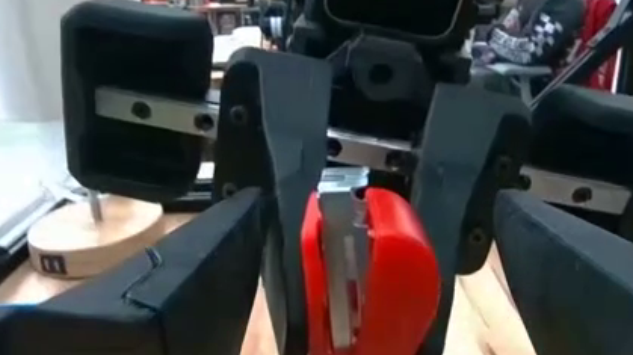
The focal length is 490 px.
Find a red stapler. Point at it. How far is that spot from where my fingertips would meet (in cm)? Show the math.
Where the fingertips would meet: at (387, 221), depth ≈ 11.0 cm
Red stapler: at (366, 251), depth ≈ 8.0 cm
Forward = object depth − fingertip depth = 8.0 − 11.0 = -3.0 cm
Right of the fingertips ≈ -0.6 cm
Down from the fingertips ≈ 0.0 cm
Distance = √(forward² + right² + down²) = √((-3.0)² + (-0.6)² + 0.0²) = 3.1 cm
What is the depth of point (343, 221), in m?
0.080
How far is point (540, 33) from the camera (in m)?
2.399
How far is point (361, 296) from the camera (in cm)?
8.1
